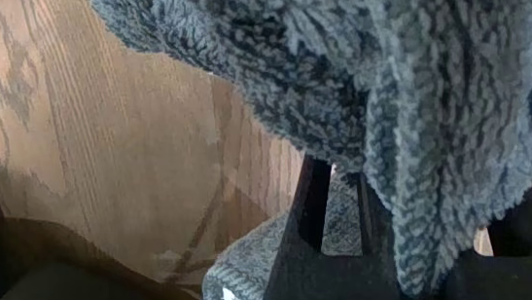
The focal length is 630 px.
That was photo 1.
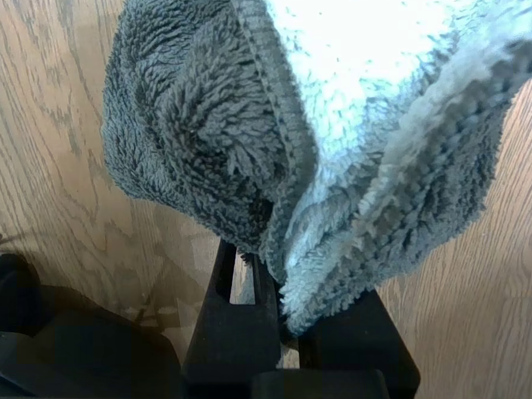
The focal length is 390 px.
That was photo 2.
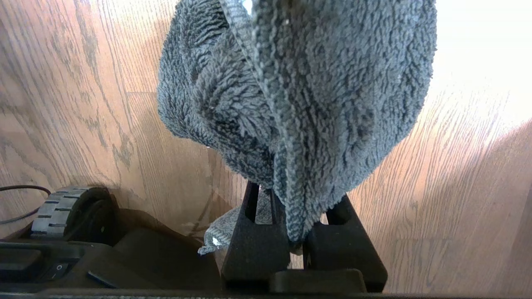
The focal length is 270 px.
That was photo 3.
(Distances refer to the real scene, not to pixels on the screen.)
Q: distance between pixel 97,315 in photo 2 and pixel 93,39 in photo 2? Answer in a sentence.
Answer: The direct distance between pixel 97,315 in photo 2 and pixel 93,39 in photo 2 works out to 0.372 m.
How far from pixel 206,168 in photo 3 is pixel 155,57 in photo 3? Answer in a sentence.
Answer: The distance separating pixel 155,57 in photo 3 and pixel 206,168 in photo 3 is roughly 0.201 m.
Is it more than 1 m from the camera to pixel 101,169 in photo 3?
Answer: no
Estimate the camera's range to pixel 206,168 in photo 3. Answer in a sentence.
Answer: Along the camera's viewing axis, pixel 206,168 in photo 3 is 0.488 m out.
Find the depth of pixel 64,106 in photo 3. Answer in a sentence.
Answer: Relative to the camera, pixel 64,106 in photo 3 sits at a depth of 0.445 m.
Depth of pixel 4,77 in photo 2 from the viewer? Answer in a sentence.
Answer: Pixel 4,77 in photo 2 is at a depth of 0.408 m.
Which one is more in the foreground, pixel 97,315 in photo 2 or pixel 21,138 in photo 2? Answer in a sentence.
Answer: Checking pixel 97,315 in photo 2 against pixel 21,138 in photo 2, the one with less depth is pixel 21,138 in photo 2.
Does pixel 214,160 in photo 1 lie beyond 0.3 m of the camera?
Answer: yes
